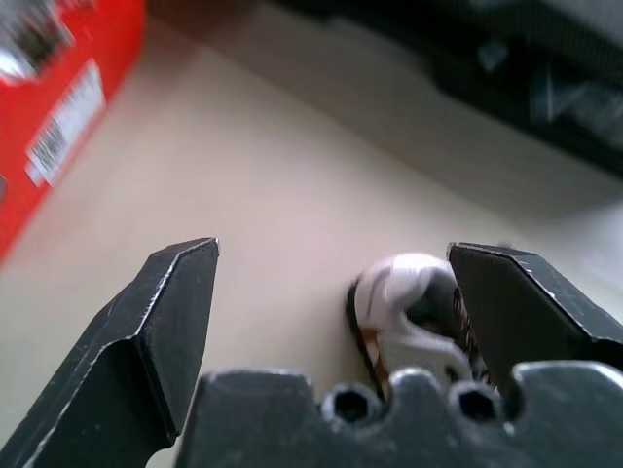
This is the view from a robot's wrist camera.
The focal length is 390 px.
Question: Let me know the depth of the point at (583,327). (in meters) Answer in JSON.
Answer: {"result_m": 0.062}

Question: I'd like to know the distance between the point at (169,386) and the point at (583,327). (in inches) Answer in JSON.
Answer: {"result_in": 2.8}

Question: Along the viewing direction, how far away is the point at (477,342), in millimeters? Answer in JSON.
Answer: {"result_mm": 91}

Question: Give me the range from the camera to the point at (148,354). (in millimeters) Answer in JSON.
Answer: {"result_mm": 61}

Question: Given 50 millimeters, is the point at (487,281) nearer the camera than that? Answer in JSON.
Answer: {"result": false}

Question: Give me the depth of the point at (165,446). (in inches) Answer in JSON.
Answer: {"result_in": 2.8}

